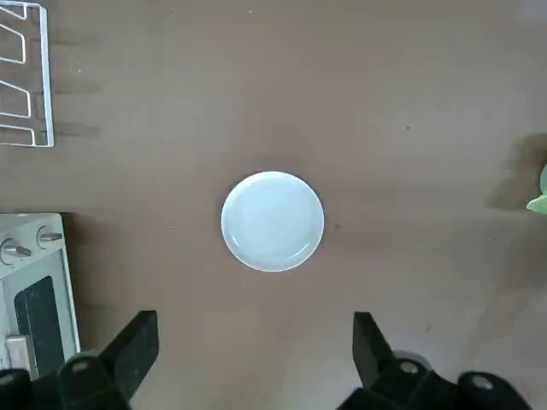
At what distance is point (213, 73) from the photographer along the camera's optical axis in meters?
0.569

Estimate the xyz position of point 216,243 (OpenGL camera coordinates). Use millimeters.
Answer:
(-109, -63, -624)

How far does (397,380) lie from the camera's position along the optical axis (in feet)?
0.296

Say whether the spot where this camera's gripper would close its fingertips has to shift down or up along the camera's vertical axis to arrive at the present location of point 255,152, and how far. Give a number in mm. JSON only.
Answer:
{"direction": "up", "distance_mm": 153}

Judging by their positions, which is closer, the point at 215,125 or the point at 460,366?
the point at 215,125

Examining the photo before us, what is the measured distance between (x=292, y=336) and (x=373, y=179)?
34.5 centimetres

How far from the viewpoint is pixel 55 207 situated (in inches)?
23.91

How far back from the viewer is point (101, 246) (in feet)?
2.042

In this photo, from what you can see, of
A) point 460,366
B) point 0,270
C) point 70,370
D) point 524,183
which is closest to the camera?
point 70,370

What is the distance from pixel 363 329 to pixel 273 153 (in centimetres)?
49.4

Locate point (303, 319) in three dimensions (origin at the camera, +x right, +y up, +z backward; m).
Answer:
(0.057, -0.216, -0.655)

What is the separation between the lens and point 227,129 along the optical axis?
1.923 ft

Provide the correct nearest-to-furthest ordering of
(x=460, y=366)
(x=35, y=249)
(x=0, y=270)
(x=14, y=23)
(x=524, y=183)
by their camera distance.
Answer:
(x=0, y=270) < (x=35, y=249) < (x=14, y=23) < (x=524, y=183) < (x=460, y=366)

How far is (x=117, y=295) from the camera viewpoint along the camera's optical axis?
64.1 centimetres

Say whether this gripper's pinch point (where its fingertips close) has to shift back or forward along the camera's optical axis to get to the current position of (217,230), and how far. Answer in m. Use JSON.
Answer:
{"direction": "forward", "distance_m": 0.463}

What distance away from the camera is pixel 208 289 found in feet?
2.104

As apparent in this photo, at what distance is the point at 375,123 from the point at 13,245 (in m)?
0.599

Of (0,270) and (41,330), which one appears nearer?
(0,270)

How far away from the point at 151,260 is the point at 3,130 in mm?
342

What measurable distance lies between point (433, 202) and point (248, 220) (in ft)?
1.136

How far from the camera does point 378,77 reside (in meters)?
0.573

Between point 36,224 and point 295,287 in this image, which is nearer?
point 36,224

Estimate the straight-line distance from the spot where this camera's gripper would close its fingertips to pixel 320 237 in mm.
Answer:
462

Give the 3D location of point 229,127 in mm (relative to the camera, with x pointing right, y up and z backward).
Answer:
(-80, 145, -586)

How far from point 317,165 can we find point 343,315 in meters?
0.301

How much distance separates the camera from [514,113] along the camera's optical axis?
0.587m

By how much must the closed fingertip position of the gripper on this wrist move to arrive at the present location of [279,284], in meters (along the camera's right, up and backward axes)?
(0.018, -0.095, -0.485)
